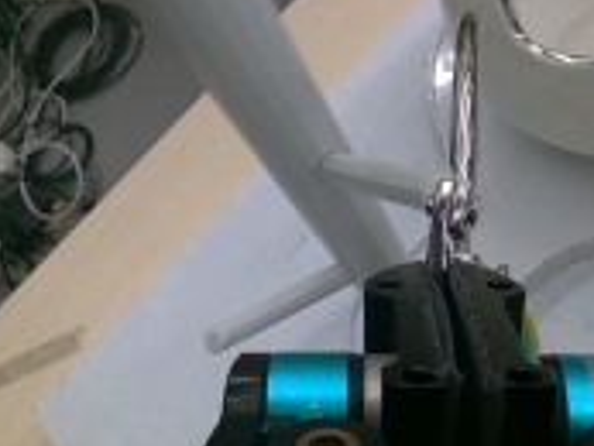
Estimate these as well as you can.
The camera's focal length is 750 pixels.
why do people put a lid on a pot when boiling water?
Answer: the lid keeps heat in, so the water boils faster.
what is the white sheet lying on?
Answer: it's lying on a light wooden surface.
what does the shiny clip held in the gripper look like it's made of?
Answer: it looks like it's made of shiny metal.
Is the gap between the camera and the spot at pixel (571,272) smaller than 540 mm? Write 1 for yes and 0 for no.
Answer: 1
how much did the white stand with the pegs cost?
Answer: can't tell from the photo.
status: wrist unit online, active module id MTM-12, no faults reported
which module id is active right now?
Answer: the active module id is MTM-12.
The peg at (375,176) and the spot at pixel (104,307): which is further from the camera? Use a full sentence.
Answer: Between the peg at (375,176) and the spot at pixel (104,307), the more distant from the lens is the spot at pixel (104,307).
